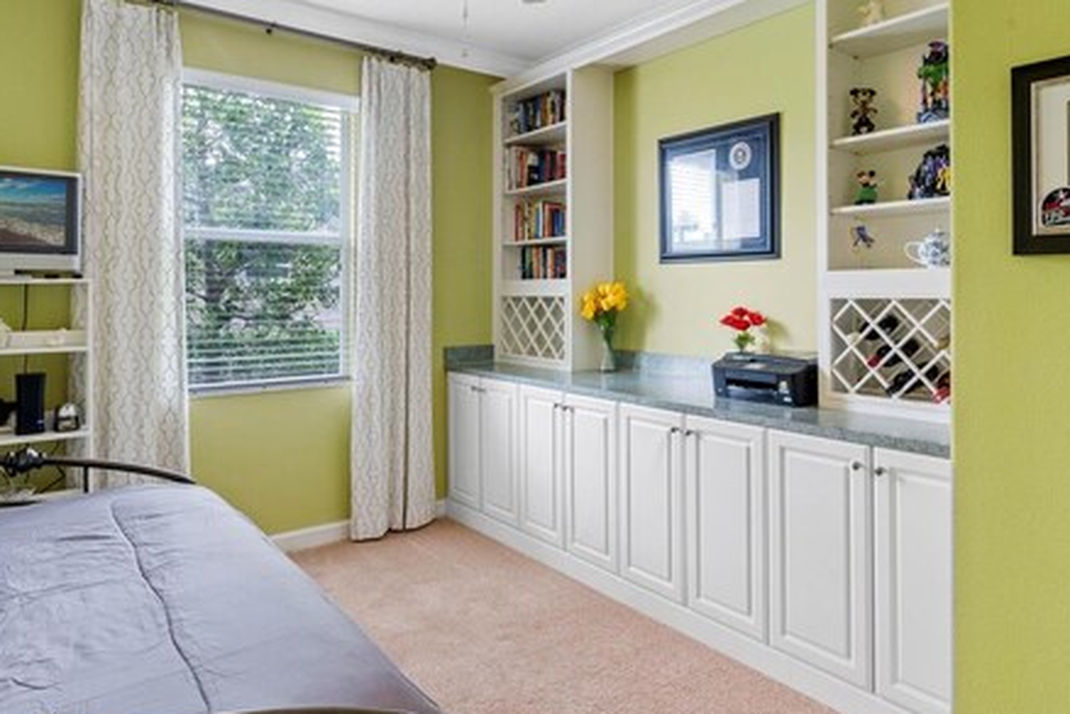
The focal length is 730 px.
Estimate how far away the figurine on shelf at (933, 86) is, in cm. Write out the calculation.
Edge pixels: (933, 40), (933, 121)
Real span ≈ 28.9 cm
Span in the image = 121 − 40 = 81 px
Depth = focal length × real span ÷ span in the image = 730 × 28.9 ÷ 81 = 260.5 cm
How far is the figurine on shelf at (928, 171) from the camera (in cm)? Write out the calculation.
Edge pixels: (938, 144), (938, 197)
Real span ≈ 19.0 cm
Span in the image = 197 − 144 = 53 px
Depth = focal length × real span ÷ span in the image = 730 × 19.0 ÷ 53 = 261.7 cm
